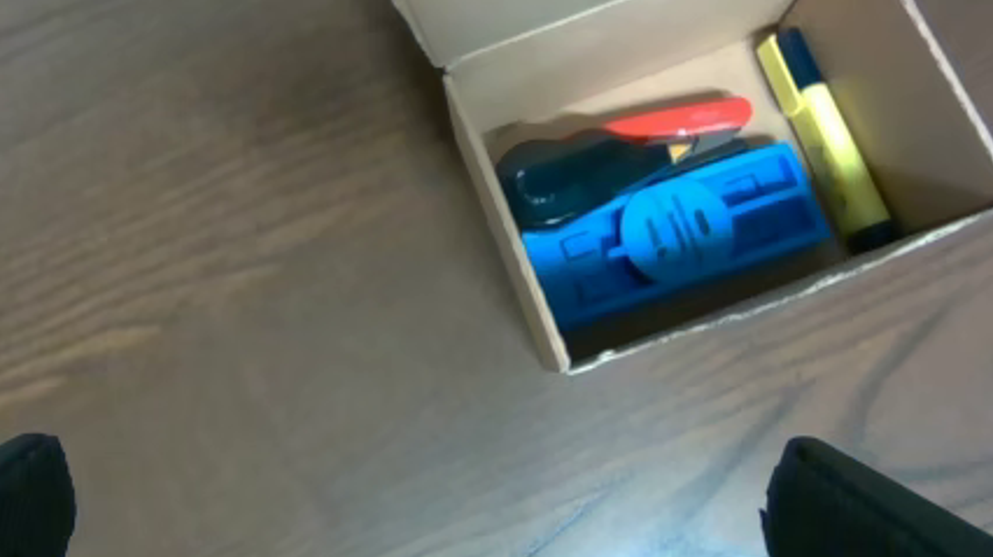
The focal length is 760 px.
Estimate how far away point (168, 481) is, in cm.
39.7
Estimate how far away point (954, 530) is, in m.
0.069
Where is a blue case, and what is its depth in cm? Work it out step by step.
Location: (677, 234)
Opposite edges: (657, 182), (692, 283)
Size in pixels = sqrt((692 - 657)^2 + (283 - 182)^2) = 107 px
Real size ≈ 5.2 cm
Depth = focal length * real size / size in pixels = 760 * 5.2 / 107 = 36.9 cm
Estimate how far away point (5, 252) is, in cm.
43.5
